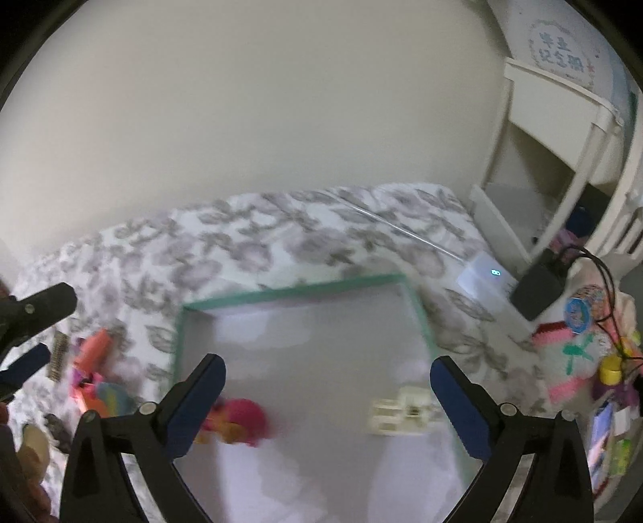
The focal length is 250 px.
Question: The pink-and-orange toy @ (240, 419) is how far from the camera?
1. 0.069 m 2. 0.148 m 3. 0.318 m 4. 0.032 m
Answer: 2

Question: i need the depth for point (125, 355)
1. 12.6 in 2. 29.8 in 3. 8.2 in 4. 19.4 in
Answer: 3

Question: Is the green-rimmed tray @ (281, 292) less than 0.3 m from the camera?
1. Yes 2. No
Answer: 1

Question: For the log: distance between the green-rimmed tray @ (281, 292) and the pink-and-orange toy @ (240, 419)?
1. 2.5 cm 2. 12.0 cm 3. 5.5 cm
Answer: 2

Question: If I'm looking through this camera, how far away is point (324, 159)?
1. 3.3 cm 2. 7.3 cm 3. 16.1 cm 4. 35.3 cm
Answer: 4

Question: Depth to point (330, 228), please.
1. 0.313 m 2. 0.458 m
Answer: 1

